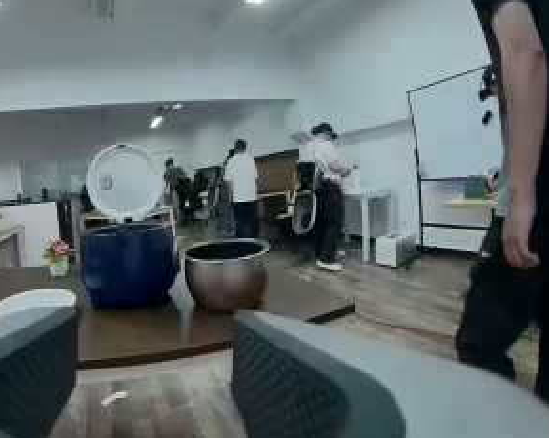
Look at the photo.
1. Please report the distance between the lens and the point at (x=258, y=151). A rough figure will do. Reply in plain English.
From the lens, the point at (x=258, y=151) is about 5.3 metres away.
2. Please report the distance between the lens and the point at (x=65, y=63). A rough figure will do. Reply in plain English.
From the lens, the point at (x=65, y=63) is about 2.4 metres away.
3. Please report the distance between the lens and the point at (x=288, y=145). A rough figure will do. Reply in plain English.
From the lens, the point at (x=288, y=145) is about 4.8 metres away.
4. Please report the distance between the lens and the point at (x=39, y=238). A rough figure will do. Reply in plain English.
From the lens, the point at (x=39, y=238) is about 2.5 metres away.
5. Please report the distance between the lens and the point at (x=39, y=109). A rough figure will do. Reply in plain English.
From the lens, the point at (x=39, y=109) is about 2.4 metres away.
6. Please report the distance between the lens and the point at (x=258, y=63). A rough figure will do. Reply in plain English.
From the lens, the point at (x=258, y=63) is about 3.8 metres away.
